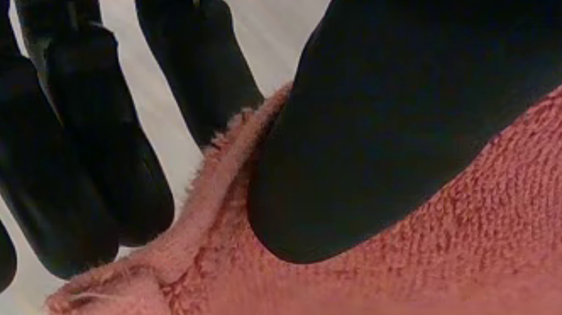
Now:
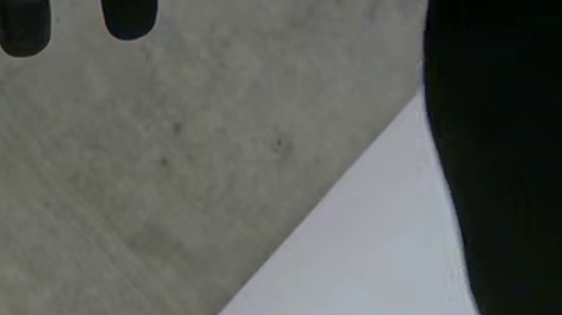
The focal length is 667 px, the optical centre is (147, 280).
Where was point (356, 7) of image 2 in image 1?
out of view
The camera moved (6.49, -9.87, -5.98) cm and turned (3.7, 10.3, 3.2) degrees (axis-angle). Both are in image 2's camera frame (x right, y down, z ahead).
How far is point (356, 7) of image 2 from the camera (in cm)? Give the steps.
Same point in image 1: out of view, so can't triangulate
Estimated depth ≈ 75.9 cm
